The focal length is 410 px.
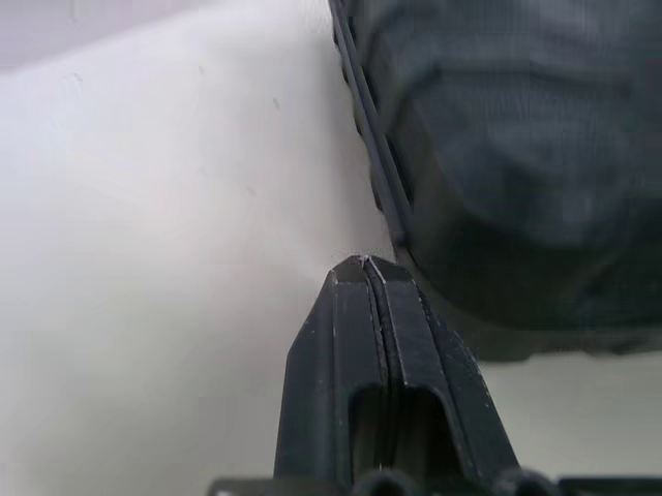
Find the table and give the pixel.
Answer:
(155,257)

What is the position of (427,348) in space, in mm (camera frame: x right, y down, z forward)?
(15, 16, 64)

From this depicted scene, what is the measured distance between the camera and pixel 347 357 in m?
0.062

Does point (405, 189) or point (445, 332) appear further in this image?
point (405, 189)

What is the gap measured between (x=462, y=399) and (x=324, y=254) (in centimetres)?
8.3

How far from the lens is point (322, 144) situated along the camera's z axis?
178mm

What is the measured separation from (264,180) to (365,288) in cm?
9.8

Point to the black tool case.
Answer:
(508, 156)

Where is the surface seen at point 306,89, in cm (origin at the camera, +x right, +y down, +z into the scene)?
(-1.2, -8.2, 20.7)

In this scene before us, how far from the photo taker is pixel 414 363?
6.1 centimetres

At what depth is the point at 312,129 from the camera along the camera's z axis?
185 millimetres

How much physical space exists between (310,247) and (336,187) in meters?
0.034

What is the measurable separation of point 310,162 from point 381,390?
12.5cm

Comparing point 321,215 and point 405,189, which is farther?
point 321,215

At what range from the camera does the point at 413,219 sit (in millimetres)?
101

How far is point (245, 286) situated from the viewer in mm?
127

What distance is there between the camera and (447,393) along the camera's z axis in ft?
0.193

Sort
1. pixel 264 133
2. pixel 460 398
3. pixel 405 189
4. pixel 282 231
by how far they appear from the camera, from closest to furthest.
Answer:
1. pixel 460 398
2. pixel 405 189
3. pixel 282 231
4. pixel 264 133

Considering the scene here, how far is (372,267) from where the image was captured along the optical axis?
0.083 m
